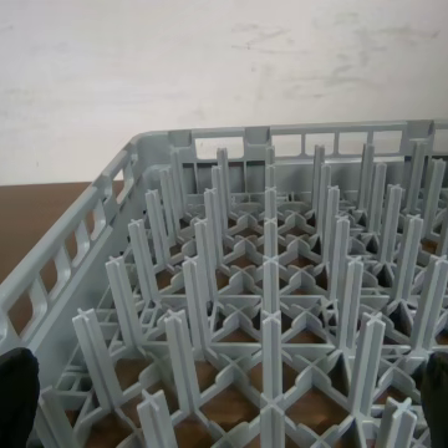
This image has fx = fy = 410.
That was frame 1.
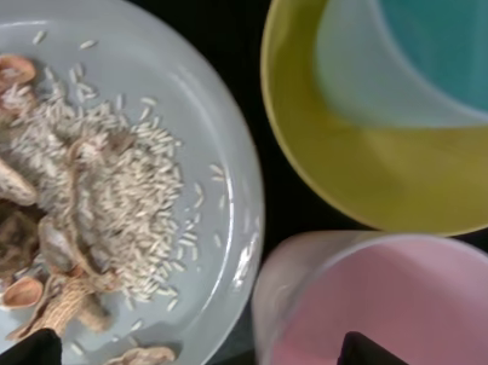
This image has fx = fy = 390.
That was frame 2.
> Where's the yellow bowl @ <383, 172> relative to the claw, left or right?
right
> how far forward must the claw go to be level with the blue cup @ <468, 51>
10.0 centimetres
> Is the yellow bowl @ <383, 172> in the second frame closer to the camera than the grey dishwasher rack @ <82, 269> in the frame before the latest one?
yes
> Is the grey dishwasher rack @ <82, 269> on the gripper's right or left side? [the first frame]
left
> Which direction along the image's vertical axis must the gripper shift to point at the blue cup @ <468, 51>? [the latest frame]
up
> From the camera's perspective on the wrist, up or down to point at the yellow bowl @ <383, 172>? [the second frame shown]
up
